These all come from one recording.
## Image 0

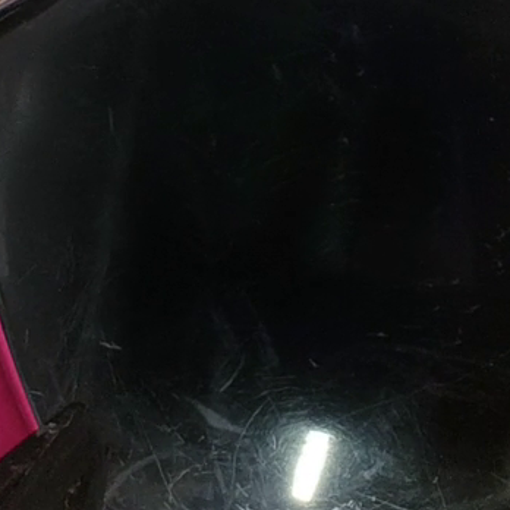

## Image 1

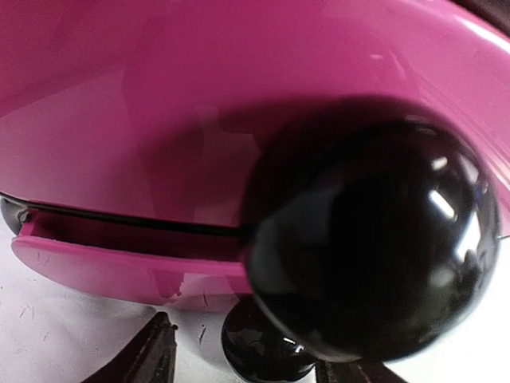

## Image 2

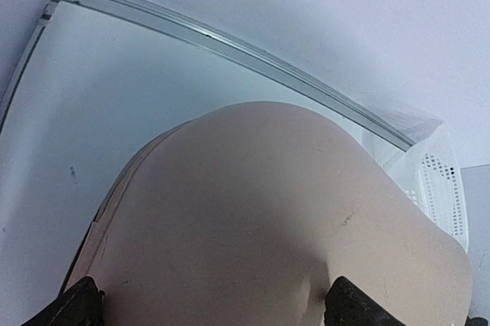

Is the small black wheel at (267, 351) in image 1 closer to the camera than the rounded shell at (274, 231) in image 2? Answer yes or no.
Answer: yes
